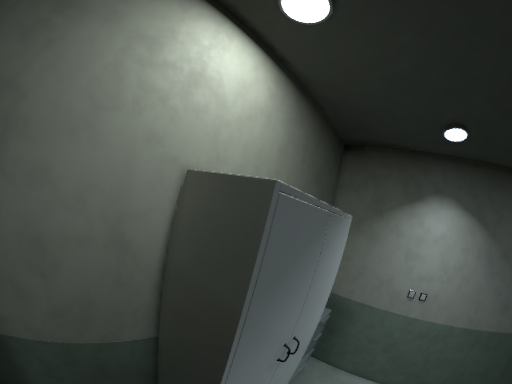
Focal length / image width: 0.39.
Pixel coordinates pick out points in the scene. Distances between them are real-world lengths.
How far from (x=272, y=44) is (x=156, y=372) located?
209.1cm

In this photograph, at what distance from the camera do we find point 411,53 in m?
0.639

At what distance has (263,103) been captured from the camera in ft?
3.468

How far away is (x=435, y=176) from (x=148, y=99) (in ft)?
7.981

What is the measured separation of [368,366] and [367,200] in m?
1.982

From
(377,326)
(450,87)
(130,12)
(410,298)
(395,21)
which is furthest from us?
(377,326)

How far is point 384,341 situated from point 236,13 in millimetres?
3051

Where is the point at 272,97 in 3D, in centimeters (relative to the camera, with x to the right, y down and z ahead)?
(10.1, -57.7, 110.7)

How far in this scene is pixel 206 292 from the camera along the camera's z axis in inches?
21.74

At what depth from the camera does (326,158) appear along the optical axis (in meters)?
1.819

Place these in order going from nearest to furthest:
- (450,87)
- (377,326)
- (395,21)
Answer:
1. (395,21)
2. (450,87)
3. (377,326)

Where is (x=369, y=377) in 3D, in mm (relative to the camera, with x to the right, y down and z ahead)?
(1316, 2151, 1274)

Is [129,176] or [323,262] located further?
[323,262]

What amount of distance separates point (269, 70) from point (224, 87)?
1.308 feet

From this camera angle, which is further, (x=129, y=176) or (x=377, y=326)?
(x=377, y=326)

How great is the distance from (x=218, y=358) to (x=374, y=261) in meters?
1.874

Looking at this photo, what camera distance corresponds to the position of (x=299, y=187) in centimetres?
148.5

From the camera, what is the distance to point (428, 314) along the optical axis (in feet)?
3.827

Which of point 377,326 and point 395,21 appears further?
point 377,326

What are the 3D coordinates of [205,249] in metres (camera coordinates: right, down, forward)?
(-0.160, 0.182, 0.593)

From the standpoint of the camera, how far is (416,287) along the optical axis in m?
1.355

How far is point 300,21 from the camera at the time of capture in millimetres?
705

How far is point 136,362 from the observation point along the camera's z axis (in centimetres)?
60.8
